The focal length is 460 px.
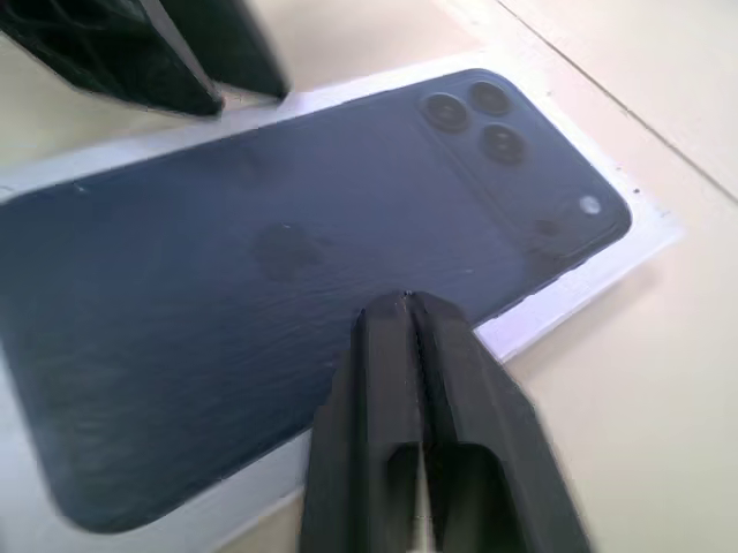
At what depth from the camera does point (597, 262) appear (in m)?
0.119

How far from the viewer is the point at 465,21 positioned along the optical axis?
0.210 metres

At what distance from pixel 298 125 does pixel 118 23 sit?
0.047 meters

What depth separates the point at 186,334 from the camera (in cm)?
8.9

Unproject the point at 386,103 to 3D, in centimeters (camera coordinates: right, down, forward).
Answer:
(0.7, -5.1, 13.4)

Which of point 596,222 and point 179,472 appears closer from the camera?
point 179,472

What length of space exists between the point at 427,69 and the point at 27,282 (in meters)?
0.127

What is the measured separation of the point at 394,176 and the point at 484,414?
0.075 meters

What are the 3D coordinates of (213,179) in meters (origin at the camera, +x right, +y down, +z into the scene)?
(-0.036, -0.023, 0.108)

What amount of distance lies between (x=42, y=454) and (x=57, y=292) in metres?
0.031

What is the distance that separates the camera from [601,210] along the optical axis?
12.9 cm

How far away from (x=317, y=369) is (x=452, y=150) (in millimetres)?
75

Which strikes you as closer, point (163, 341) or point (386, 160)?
point (163, 341)

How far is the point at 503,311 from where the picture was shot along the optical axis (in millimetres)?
106

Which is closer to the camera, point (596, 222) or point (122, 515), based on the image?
point (122, 515)

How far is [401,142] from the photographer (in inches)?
5.02

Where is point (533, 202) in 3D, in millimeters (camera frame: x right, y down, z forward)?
(47, -20, 125)

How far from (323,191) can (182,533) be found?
7.7cm

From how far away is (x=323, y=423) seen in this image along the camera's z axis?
63 millimetres

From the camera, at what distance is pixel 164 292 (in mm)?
93

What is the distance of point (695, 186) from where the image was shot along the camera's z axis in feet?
0.600
